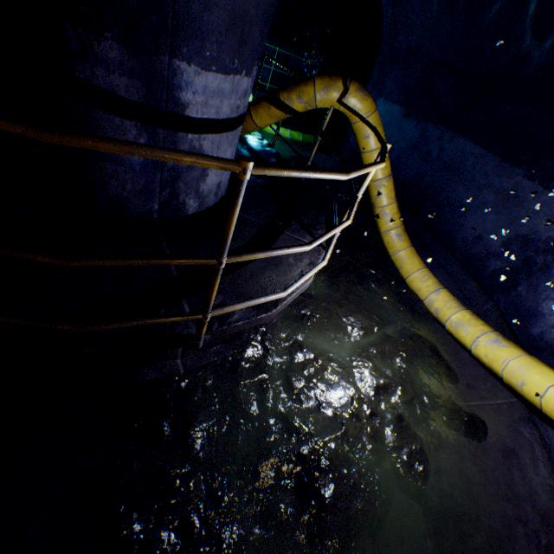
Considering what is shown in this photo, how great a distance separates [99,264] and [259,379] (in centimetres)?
194

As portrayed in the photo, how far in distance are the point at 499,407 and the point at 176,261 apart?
403 cm

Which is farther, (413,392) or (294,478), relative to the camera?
(413,392)

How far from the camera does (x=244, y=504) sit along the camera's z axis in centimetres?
206

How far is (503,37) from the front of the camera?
451 centimetres

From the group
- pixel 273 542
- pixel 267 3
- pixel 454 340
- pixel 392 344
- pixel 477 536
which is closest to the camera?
pixel 273 542

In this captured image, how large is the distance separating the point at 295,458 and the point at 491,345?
110 inches

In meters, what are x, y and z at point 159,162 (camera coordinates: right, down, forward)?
(-0.98, -0.96, 2.31)

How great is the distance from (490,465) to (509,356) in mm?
1182

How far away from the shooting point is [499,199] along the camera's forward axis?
15.3 feet

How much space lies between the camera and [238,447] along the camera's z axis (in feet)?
7.54

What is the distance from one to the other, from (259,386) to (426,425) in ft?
6.22

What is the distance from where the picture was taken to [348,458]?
247cm

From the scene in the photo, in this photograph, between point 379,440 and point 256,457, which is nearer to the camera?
point 256,457

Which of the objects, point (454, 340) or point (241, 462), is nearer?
point (241, 462)

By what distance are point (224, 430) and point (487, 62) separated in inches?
274

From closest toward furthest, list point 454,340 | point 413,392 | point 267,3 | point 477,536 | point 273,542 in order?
point 273,542, point 267,3, point 477,536, point 413,392, point 454,340

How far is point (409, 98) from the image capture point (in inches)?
247

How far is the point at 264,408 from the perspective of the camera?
8.50 feet

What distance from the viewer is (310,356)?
297cm

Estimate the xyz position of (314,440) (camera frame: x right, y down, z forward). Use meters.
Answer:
(0.33, 1.45, 2.46)

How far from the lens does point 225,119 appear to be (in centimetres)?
248

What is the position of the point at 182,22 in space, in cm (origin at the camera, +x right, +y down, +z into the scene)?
(-60, -161, 175)
